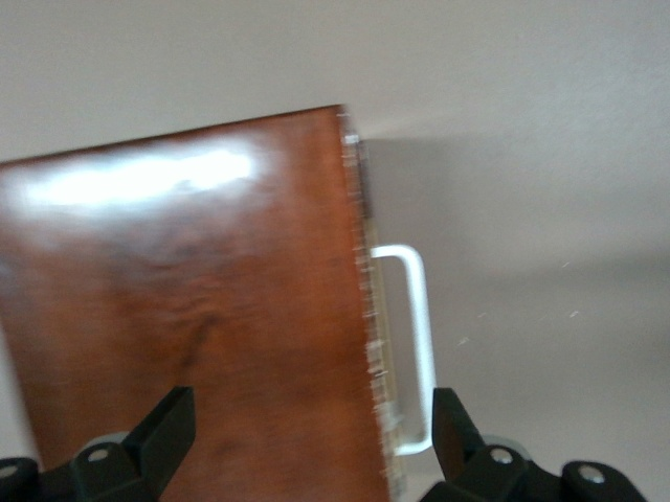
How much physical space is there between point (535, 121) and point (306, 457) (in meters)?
0.377

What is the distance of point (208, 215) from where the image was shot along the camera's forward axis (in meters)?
0.244

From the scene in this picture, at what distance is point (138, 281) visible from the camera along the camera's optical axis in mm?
257

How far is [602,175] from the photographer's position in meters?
0.410

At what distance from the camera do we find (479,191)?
42.7 centimetres

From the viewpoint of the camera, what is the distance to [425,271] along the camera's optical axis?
17.68 inches

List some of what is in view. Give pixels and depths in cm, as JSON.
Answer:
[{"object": "whole handle", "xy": [422, 346], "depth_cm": 46.4}]

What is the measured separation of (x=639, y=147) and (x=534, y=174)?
102mm

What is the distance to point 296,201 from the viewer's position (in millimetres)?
236

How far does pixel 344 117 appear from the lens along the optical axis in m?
0.228

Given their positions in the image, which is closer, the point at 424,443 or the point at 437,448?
the point at 437,448

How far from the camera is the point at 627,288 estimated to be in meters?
0.427

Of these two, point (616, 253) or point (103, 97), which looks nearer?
point (616, 253)

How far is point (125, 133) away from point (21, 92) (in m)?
0.132

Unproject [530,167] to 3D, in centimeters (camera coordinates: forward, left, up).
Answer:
(41.7, -19.8, 9.1)

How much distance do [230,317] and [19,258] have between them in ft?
0.482

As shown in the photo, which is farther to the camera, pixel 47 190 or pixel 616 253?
pixel 616 253

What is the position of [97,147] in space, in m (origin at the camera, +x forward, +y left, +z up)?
(0.248, 0.148, 0.066)
